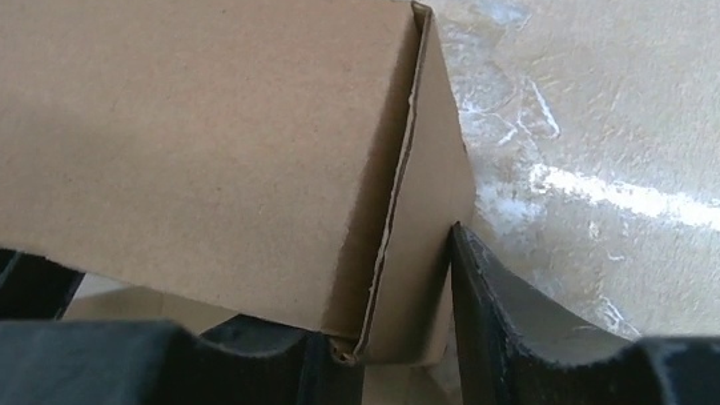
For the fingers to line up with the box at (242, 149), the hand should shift 29 millimeters left.
